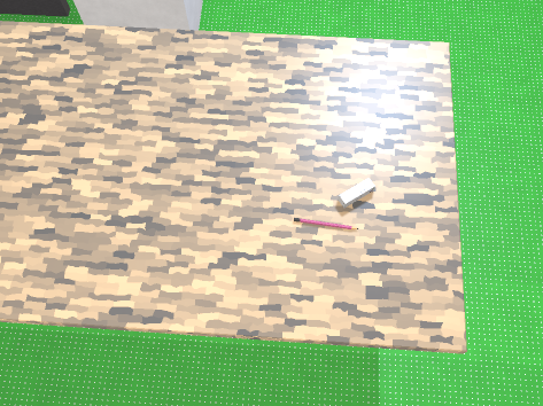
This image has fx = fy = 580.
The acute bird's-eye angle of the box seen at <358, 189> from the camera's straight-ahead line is 59 degrees.
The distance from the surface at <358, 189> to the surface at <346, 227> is 3.2 inches.
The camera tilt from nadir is 23 degrees.
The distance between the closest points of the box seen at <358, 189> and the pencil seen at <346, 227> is 1.5 inches.
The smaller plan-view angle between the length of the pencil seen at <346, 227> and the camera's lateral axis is 9 degrees.
